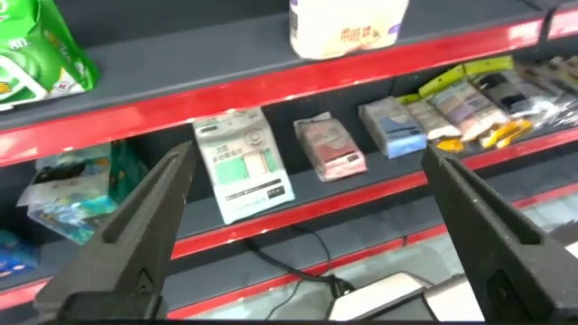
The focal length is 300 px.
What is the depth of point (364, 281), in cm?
110.5
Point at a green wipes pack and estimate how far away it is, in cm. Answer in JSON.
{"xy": [47, 69], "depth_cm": 31.5}
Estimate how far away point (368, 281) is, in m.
1.107
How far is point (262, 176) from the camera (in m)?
0.691
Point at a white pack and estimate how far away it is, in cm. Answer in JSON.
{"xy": [341, 26], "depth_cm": 35.9}
